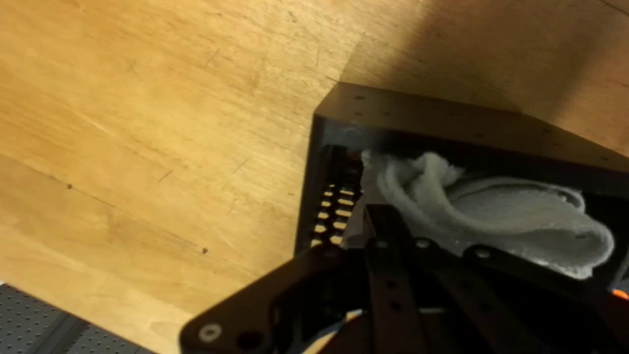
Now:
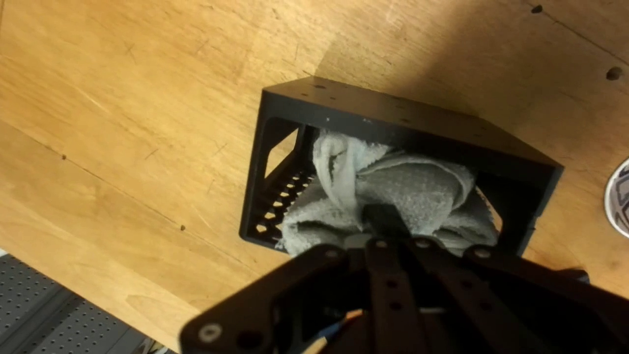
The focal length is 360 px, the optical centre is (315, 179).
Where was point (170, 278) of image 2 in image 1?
[194, 302]
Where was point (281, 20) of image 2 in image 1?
[299, 24]
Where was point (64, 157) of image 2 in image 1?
[69, 186]
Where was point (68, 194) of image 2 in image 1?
[77, 224]
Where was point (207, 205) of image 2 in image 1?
[229, 226]
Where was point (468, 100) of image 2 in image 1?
[510, 96]
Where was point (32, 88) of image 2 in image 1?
[27, 115]
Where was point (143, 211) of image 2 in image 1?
[160, 236]
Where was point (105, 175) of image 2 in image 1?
[116, 202]
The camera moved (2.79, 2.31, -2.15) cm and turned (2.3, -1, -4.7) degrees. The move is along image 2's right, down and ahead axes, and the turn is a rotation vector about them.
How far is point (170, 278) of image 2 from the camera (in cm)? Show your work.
Same point in image 1: (194, 302)
Lens distortion: small
Corrected for the turn = (194, 302) rotated by (-2.3, 1, 4.7) degrees = (189, 307)
Disparity in y = 307 − 278 = 29 px
Pixels from centre = 307 − 179 = 128 px
Depth = (focal length × move down − pixels from centre × move ahead) ÷ disparity = (360 × 2.31 − 128 × (-2.15)) ÷ 29 = (831.6 − (-275.2)) ÷ 29 = 1106.8 ÷ 29 = 38.2 cm
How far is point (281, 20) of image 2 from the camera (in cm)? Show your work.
Same point in image 1: (299, 24)
Lens distortion: small
Corrected for the turn = (299, 24) rotated by (-2.3, 1, 4.7) degrees = (317, 40)
Disparity in x = 317 − 281 = 36 px
Pixels from centre = 317 − 315 = 2 px
Depth = (focal length × move right − pixels from centre × move ahead) ÷ disparity = (360 × 2.79 − 2 × (-2.15)) ÷ 36 = (1004.4 − (-4.3)) ÷ 36 = 1008.7 ÷ 36 = 28.0 cm
